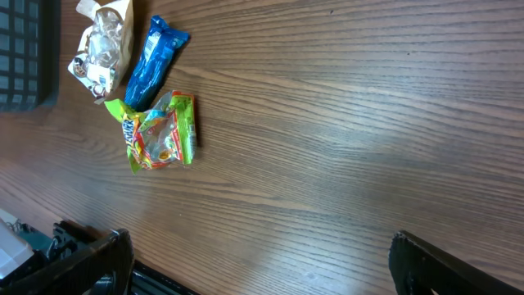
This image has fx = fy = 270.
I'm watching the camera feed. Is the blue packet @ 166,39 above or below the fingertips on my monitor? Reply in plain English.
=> The blue packet @ 166,39 appears above the fingertips in the camera image.
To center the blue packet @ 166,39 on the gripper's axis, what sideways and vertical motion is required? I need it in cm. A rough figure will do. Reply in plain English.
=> In the end effector's frame, pointing the fingers straight at the blue packet @ 166,39 calls for a shift of 14 centimetres left and 5 centimetres up.
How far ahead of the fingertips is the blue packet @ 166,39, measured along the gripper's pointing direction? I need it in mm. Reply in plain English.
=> Depth-wise, along the approach, the blue packet @ 166,39 lies in front of the fingers by 355 millimetres.
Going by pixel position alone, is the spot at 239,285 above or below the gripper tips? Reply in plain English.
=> In the picture, the spot at 239,285 is below the gripper tips.
